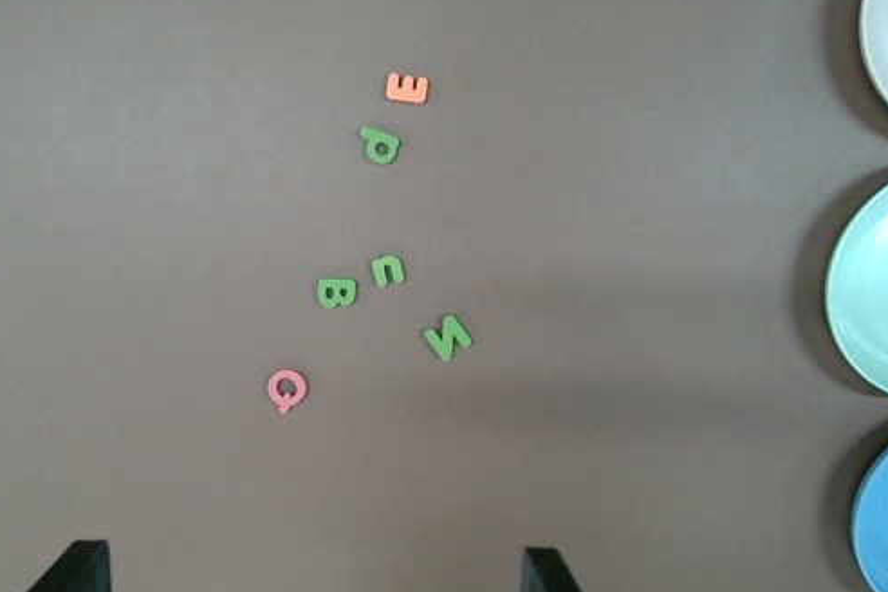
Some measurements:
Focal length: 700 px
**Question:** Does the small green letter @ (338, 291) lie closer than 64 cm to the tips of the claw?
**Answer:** yep

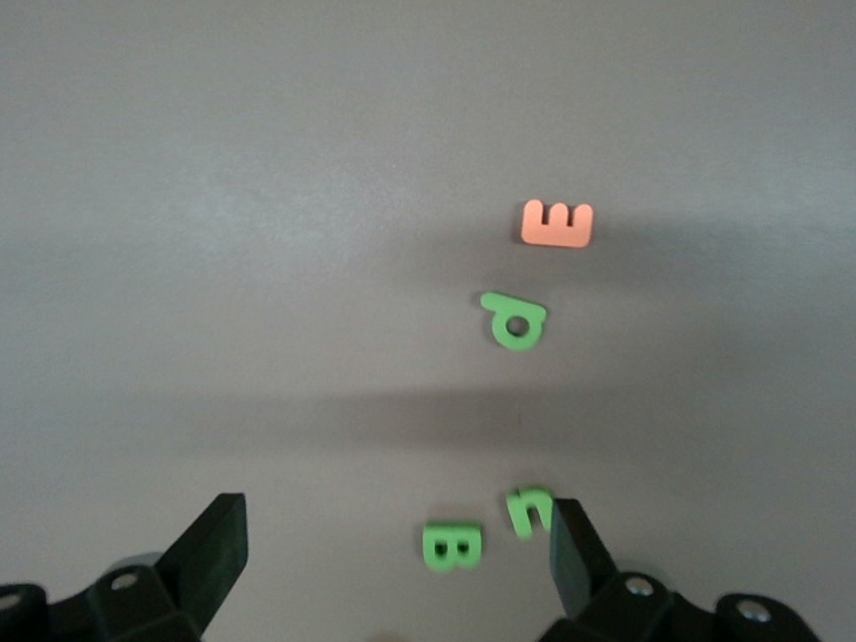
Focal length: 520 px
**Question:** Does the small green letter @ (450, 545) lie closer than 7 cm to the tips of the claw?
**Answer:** nope

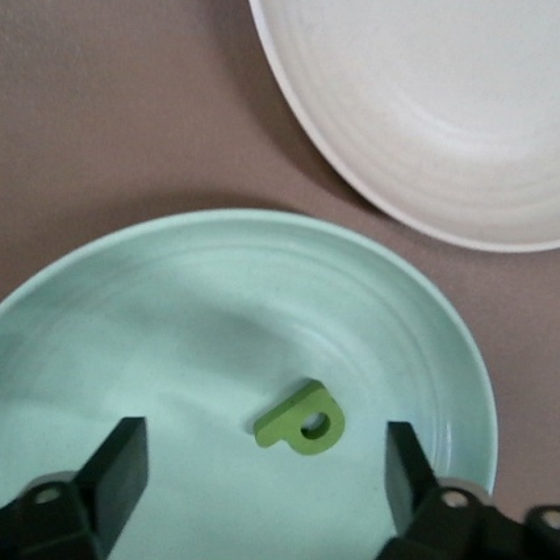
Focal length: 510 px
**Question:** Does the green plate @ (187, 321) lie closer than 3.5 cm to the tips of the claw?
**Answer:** nope

